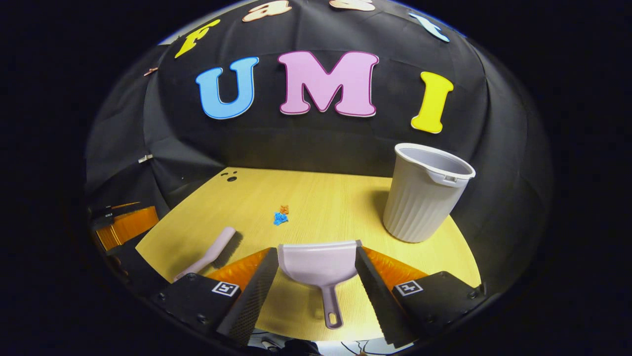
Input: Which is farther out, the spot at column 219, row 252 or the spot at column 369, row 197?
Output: The spot at column 369, row 197 is further.
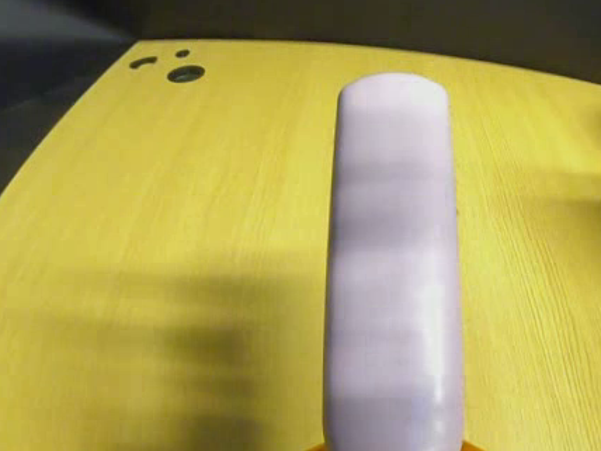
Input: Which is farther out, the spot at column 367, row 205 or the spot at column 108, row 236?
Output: The spot at column 108, row 236 is further.
